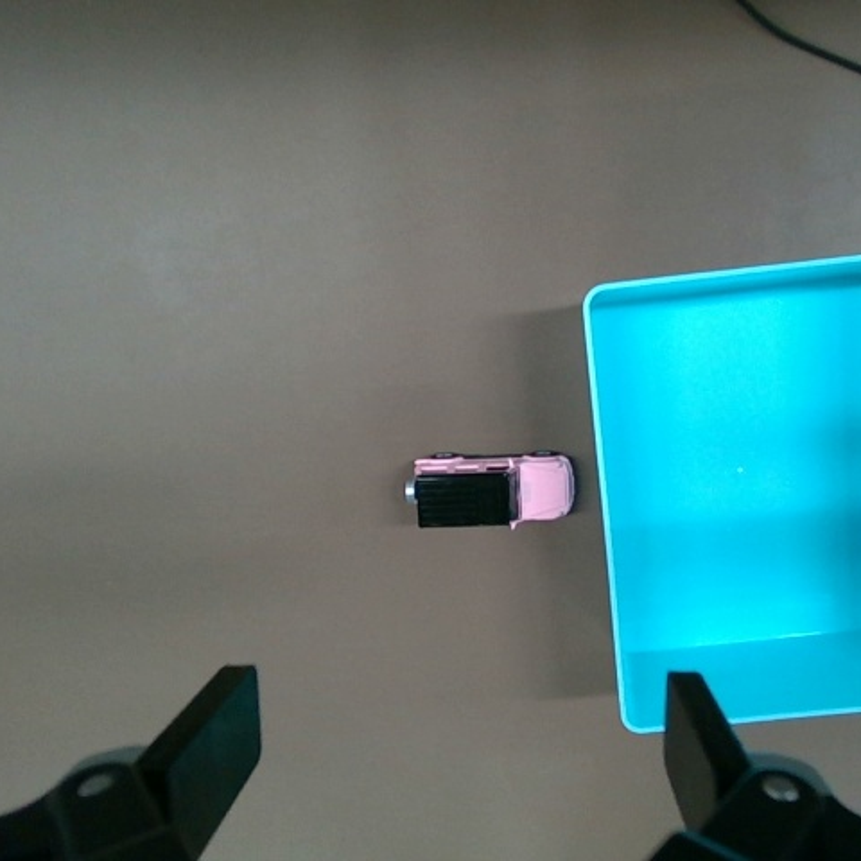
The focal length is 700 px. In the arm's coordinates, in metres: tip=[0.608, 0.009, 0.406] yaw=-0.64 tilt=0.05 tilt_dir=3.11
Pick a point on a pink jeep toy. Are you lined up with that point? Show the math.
Pink jeep toy: at (456, 488)
Where the gripper would land: (515, 434)
Offset right in the image: about -0.045 m
Offset up in the image: about -0.036 m
Image right, in the arm's axes = (cos(yaw), sin(yaw)) = (cos(-0.64), sin(-0.64)) = (0.802, -0.597)
Image up, in the arm's axes = (-sin(yaw), cos(yaw)) = (0.597, 0.802)
Move = offset right * image right + offset up * image up = -0.045 * (0.802, -0.597) + (-0.036) * (0.597, 0.802) = (-0.058, -0.002) m
New position = tip + move = (0.608, 0.009) + (-0.058, -0.002) = (0.550, 0.007) m
Length of the move = sqrt((-0.058)^2 + (-0.002)^2) = 0.058 m
Lined up (within 0.02 m)? 0.058 >= 0.02, so no
